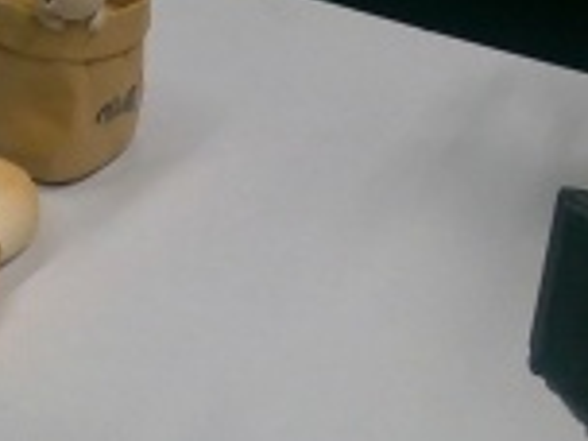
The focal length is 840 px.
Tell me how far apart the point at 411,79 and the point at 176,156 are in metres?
0.184

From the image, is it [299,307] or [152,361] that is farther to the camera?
[299,307]

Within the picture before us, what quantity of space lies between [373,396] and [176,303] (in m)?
0.078

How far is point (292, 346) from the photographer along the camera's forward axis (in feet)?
1.031

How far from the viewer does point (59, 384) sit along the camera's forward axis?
27.3 cm

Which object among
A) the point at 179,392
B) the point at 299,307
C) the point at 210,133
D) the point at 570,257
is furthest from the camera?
the point at 210,133

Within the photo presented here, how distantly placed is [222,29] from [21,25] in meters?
0.226

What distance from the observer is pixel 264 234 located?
1.202ft

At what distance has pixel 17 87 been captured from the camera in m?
0.338

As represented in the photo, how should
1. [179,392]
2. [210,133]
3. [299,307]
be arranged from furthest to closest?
[210,133] > [299,307] > [179,392]

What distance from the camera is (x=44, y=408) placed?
263 millimetres

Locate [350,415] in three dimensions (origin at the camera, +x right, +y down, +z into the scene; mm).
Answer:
(17, 65, 293)

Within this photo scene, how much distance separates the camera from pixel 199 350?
302 mm

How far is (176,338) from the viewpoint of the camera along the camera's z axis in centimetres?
30.4

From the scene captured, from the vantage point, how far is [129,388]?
279 mm

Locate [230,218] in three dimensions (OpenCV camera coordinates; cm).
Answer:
(-2.9, -0.1, 37.1)

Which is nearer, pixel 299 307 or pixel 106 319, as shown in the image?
pixel 106 319

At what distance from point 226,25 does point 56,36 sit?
9.06 inches

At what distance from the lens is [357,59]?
53.4 cm

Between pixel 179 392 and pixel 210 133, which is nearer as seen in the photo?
pixel 179 392

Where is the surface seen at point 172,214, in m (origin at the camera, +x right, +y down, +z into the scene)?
(-0.054, -0.003, 0.364)

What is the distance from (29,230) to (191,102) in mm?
162

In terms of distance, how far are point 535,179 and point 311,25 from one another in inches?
7.53
